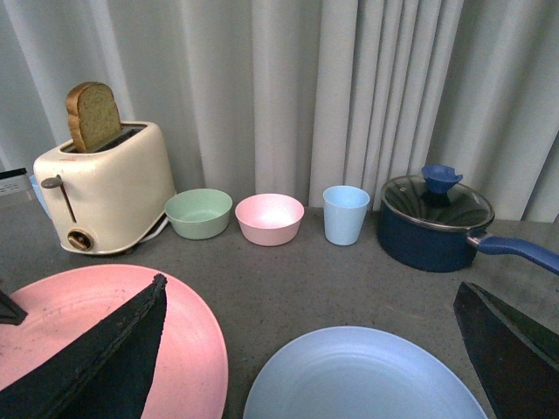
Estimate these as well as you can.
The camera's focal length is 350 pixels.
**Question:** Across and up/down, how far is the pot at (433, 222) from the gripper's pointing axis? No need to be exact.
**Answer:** To line the gripper up with the pot at (433, 222) in its own frame, it should move 0.21 m right and 0.18 m down.

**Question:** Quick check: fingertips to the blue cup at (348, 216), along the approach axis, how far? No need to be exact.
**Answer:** Looking down the gripper's axis, the fingertips are behind the blue cup at (348, 216) by 0.39 m.

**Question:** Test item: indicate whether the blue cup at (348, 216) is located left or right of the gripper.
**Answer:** From the hand's current position, the blue cup at (348, 216) is to the right.

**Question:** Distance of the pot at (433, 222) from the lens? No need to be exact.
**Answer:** In camera coordinates, the pot at (433, 222) has a depth of 0.48 m.

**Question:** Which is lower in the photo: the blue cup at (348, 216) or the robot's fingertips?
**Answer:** In the photo, the robot's fingertips appear lower than the blue cup at (348, 216).

